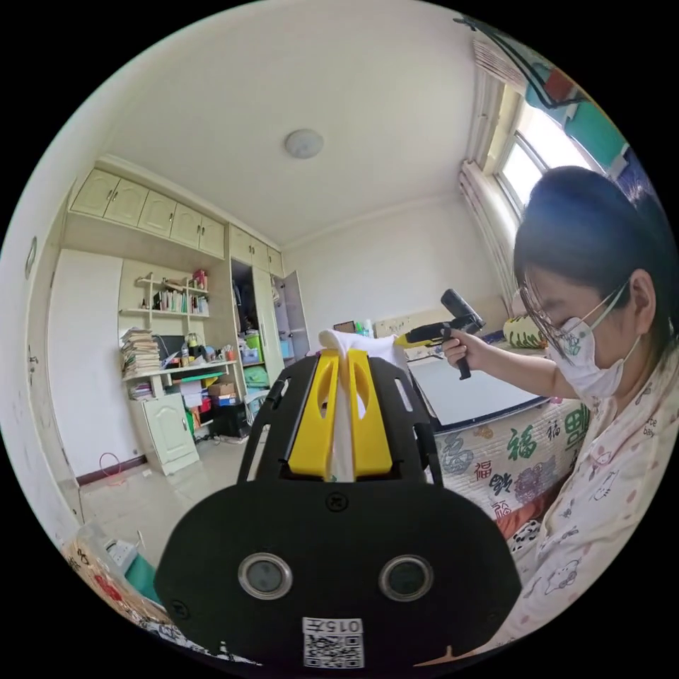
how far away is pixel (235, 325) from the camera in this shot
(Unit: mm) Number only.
4054
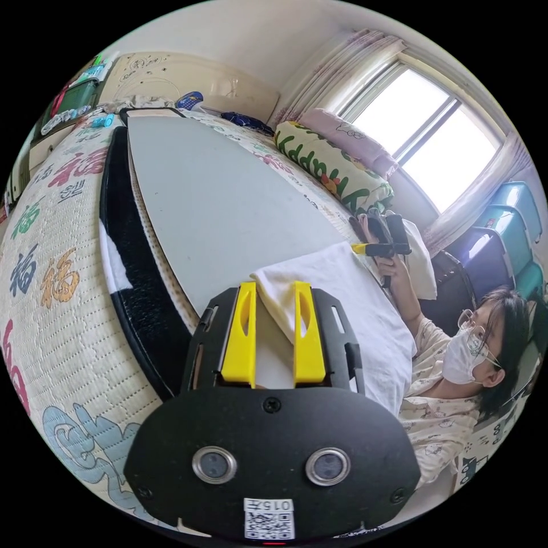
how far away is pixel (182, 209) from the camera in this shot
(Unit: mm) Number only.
409
